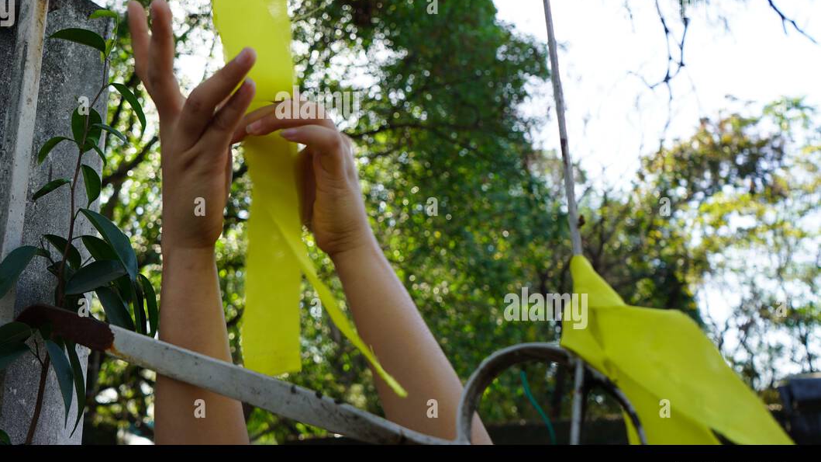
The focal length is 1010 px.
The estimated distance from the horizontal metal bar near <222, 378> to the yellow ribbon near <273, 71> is 23.0 cm.
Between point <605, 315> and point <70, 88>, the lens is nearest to point <605, 315>.
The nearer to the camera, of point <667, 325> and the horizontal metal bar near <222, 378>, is point <667, 325>.
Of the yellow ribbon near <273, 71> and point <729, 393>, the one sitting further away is the yellow ribbon near <273, 71>.
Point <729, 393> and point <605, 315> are 8.0 cm apart.
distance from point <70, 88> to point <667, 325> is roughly 70.1 cm
